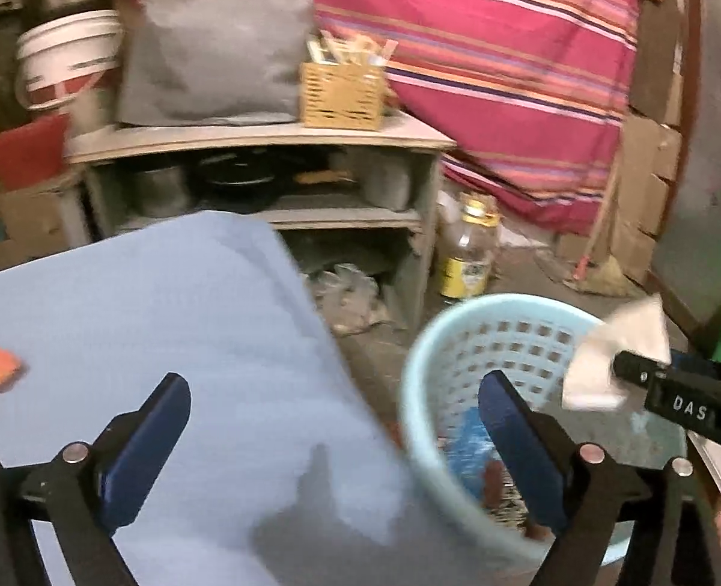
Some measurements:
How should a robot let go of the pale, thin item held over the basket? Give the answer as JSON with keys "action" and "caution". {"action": "Keep it over the basket opening, then open the gripper so it drops in", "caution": "Avoid knocking the basket rim"}
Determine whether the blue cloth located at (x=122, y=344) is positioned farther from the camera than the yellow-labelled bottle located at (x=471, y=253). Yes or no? no
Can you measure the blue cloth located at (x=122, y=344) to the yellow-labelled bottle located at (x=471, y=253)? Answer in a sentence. The real-world distance between the blue cloth located at (x=122, y=344) and the yellow-labelled bottle located at (x=471, y=253) is approximately 964 mm.
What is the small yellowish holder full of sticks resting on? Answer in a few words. On top of the wooden shelf
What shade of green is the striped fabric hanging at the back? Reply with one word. Pink
